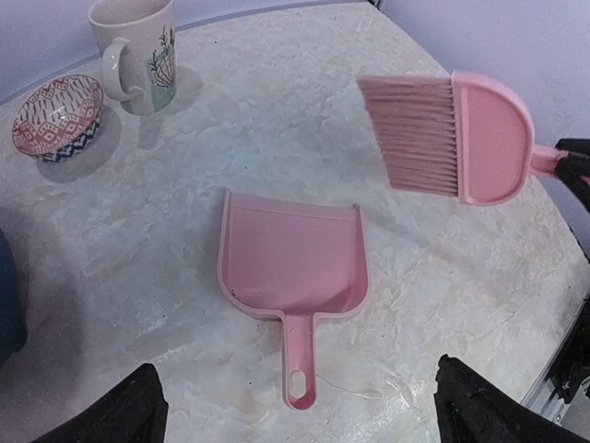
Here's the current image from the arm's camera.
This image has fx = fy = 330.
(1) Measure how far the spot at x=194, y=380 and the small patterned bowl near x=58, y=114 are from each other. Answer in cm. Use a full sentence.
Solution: distance from the spot at x=194, y=380 to the small patterned bowl near x=58, y=114 is roughly 34.5 cm
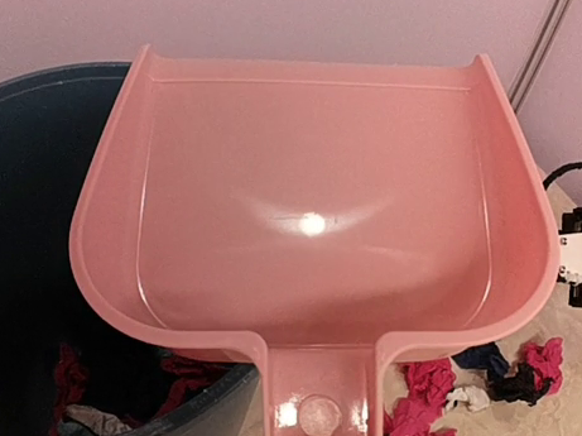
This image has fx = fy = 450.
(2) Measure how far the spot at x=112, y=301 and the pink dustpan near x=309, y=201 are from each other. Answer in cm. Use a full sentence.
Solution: distance from the spot at x=112, y=301 to the pink dustpan near x=309, y=201 is roughly 7.1 cm
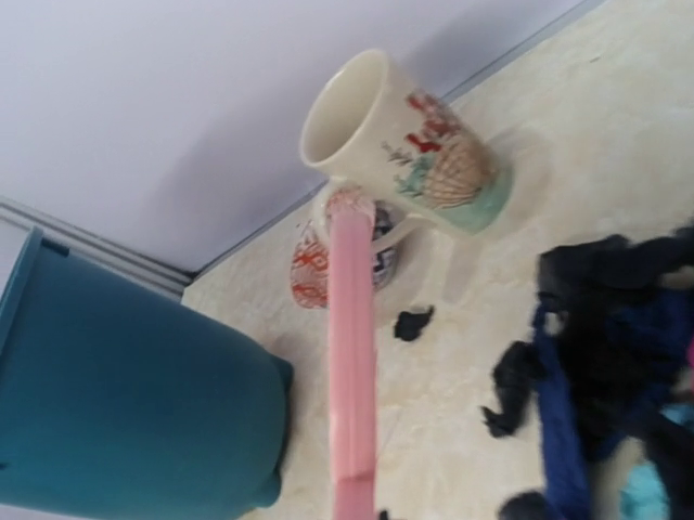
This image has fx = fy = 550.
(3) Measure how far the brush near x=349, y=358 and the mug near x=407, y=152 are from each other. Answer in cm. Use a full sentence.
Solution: distance from the brush near x=349, y=358 to the mug near x=407, y=152 is roughly 25.8 cm
